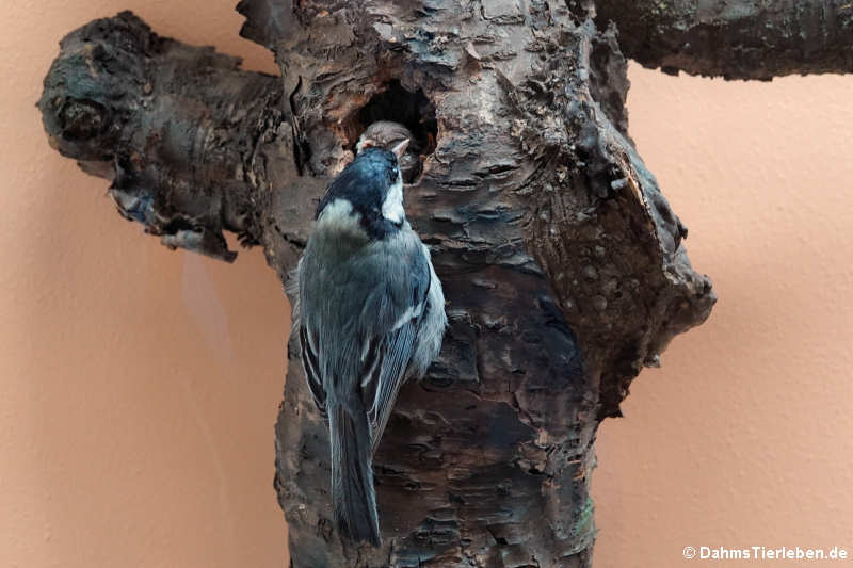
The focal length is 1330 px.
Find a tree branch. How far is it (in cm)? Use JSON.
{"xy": [173, 135], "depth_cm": 51.8}
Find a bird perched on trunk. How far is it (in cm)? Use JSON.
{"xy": [365, 322], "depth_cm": 42.3}
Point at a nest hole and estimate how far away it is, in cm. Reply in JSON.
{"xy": [405, 116], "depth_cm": 46.2}
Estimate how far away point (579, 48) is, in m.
0.439
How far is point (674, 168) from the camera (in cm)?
60.4
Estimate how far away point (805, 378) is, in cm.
58.5
